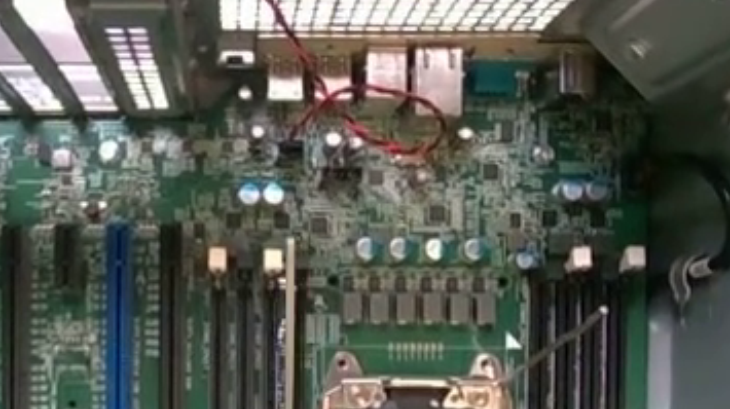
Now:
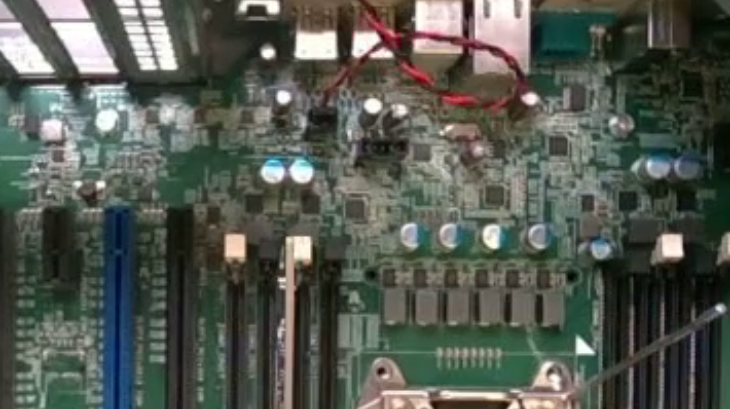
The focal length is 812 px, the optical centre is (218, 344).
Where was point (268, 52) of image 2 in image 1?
[245, 93]
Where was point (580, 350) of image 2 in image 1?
[510, 344]
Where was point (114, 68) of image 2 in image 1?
[114, 106]
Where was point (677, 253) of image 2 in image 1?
[586, 263]
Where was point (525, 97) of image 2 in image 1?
[461, 132]
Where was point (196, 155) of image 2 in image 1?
[184, 179]
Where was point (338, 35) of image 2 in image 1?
[303, 80]
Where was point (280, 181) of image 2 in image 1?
[255, 202]
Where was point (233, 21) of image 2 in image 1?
[215, 68]
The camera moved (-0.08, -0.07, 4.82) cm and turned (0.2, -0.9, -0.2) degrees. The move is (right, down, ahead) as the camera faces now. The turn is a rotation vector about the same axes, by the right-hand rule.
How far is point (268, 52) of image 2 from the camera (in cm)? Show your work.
Match in image 1: (245, 93)
Lens distortion: small
Without the rotation = (245, 93) rotated by (-0.2, 0.9, 0.2) degrees = (259, 96)
Disparity in y = 96 - 52 = 44 px
Pixels from centre = 96 - 344 = -248 px
Depth = (focal length · move down - pixels from centre · move ahead) / disparity = (812 · (-0.07) - (-248) · 4.82) / 44 = (-56.84 - (-1195.36)) / 44 = 1138.52 / 44 = 25.9 cm
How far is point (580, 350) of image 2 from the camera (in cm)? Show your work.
Match in image 1: (510, 344)
Lens distortion: small
Without the rotation = (510, 344) rotated by (-0.2, 0.9, 0.2) degrees = (524, 348)
Disparity in x = 524 - 580 = -56 px
Pixels from centre = 524 - 218 = 306 px
Depth = (focal length · move right - pixels from centre · move ahead) / disparity = (812 · (-0.08) - 306 · 4.82) / (-56) = (-64.96 - 1474.92) / (-56) = -1539.88 / (-56) = 27.5 cm
